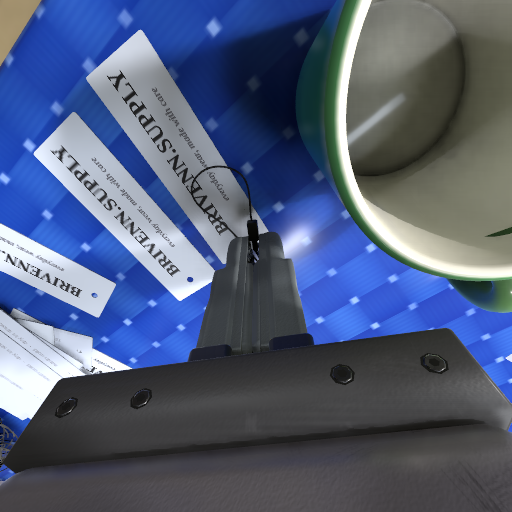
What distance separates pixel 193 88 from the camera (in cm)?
13.4

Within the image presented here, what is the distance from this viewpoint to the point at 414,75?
122 millimetres

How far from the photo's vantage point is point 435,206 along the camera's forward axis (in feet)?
0.33

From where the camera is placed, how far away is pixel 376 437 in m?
0.05

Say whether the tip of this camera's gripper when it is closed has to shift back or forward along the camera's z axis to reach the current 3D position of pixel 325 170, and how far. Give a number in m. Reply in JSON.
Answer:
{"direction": "back", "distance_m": 0.084}

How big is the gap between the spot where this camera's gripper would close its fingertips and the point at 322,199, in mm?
47

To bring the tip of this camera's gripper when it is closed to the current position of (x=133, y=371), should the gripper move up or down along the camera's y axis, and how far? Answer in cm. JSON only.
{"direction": "down", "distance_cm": 2.7}

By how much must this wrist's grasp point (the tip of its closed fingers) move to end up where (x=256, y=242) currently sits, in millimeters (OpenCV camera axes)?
(-1, -8, -7)

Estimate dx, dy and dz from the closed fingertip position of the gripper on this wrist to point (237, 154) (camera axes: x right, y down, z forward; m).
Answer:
(-0.011, -0.053, -0.007)

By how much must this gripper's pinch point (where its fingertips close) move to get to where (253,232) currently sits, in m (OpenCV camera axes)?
(-0.003, -0.012, -0.012)

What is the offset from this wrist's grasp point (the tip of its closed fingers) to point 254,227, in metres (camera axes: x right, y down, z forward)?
(-0.002, -0.015, -0.013)

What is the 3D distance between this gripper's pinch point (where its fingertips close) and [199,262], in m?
0.04

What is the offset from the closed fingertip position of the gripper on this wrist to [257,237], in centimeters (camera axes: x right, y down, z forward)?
(-0.1, -1.0, -1.0)

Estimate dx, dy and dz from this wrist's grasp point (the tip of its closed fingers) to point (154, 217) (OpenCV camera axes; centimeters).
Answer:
(-6.0, -2.3, 1.1)

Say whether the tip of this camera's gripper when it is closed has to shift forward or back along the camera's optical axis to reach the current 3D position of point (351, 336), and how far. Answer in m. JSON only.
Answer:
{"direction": "forward", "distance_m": 0.047}

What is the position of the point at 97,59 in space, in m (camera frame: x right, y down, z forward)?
(-0.072, -0.090, 0.130)

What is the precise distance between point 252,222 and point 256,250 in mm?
16

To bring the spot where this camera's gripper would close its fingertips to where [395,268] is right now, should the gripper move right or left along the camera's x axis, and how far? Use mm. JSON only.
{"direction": "right", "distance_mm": 84}
